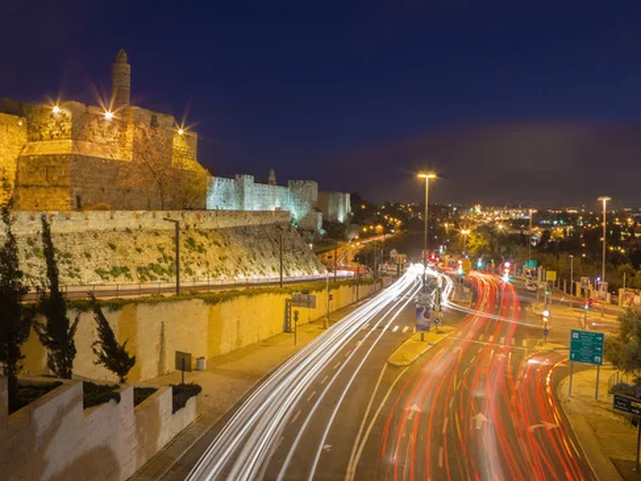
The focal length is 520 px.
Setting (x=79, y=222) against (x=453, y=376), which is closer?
(x=453, y=376)

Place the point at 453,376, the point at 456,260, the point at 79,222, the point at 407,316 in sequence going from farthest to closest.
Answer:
the point at 456,260, the point at 407,316, the point at 79,222, the point at 453,376

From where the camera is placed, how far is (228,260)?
36.3 meters

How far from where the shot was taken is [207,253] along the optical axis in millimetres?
34602

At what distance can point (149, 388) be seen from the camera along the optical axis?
14.3m

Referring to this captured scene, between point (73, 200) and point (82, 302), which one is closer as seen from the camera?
point (82, 302)

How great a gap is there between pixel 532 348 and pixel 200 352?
1770 cm

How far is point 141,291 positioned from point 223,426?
970 centimetres

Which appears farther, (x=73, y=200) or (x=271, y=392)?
(x=73, y=200)

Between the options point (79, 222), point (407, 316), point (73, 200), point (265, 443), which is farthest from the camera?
point (407, 316)

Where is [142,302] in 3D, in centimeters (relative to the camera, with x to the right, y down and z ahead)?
(-660, 230, 1904)

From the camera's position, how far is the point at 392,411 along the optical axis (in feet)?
57.8

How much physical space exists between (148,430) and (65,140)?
24800 millimetres

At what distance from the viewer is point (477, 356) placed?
26039mm

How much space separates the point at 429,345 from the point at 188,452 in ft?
54.6

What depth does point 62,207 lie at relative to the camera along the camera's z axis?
30900 millimetres

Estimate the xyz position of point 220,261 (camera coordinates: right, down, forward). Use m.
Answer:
(-6.84, 1.44, 35.30)

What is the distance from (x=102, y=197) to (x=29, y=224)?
9651 mm

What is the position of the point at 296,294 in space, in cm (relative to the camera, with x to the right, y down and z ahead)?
(-136, 306, 2948)

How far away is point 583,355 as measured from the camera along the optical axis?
2065 centimetres

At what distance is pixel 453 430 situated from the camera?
16.2 meters

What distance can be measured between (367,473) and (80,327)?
32.1 feet

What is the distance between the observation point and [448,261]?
250 feet
